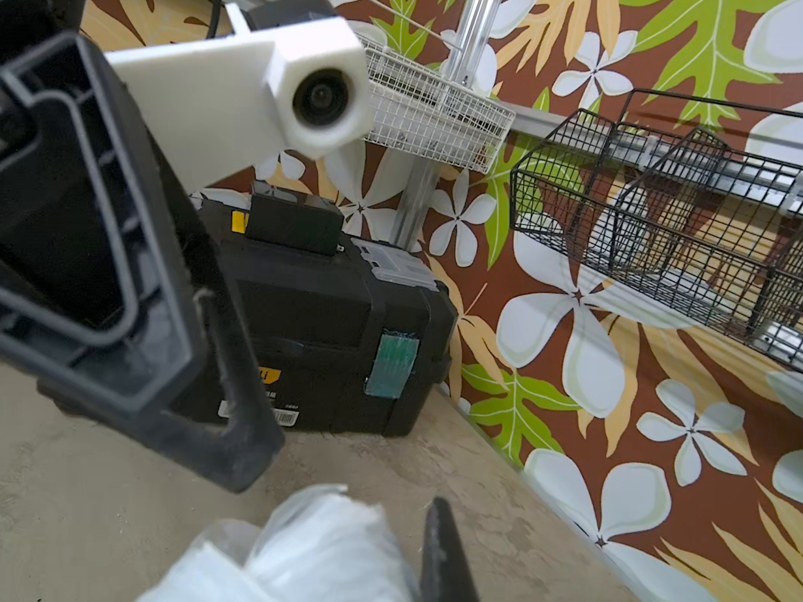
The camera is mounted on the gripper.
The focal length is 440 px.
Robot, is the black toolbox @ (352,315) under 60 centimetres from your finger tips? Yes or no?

yes

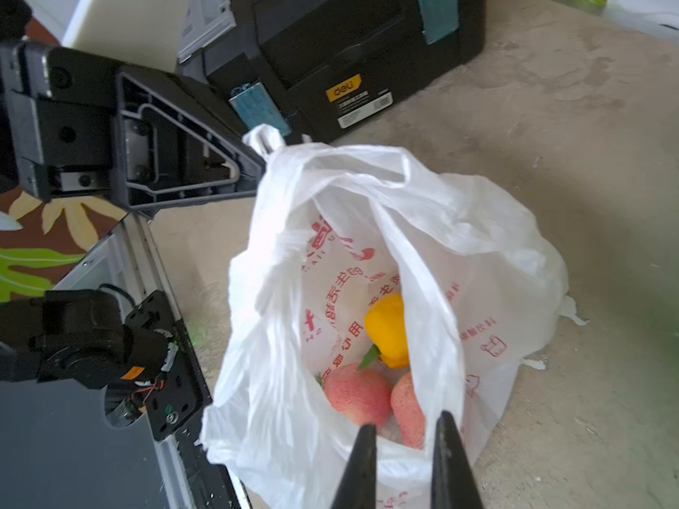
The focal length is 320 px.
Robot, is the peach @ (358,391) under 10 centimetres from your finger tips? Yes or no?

no

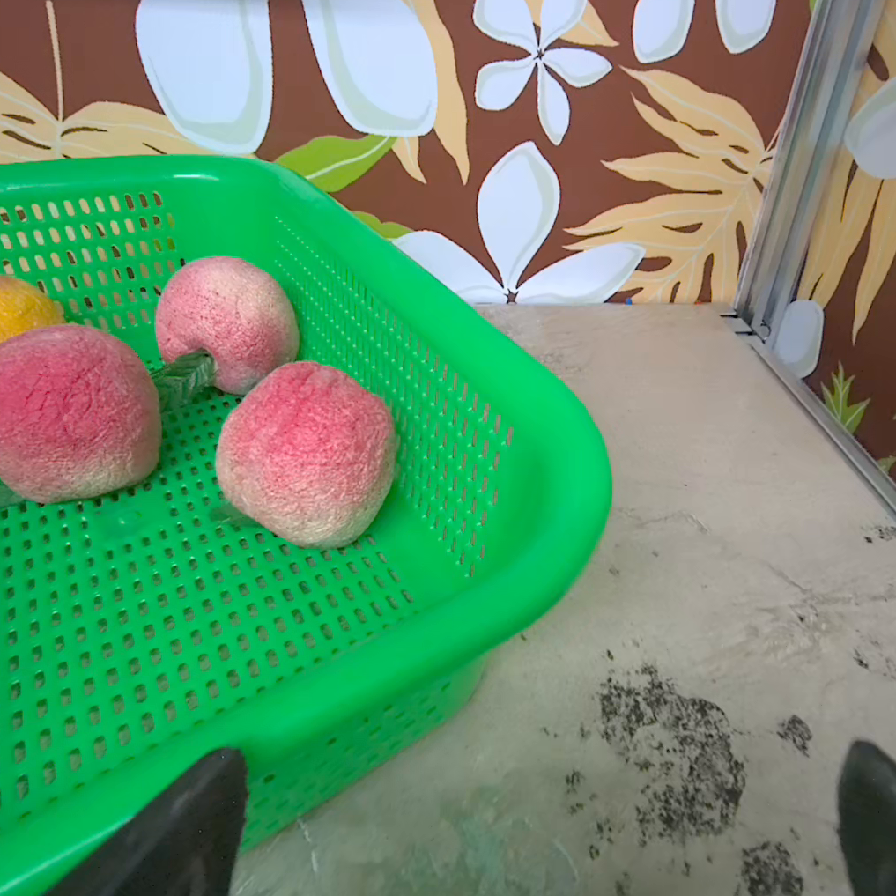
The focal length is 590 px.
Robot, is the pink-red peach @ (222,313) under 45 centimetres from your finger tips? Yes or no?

yes

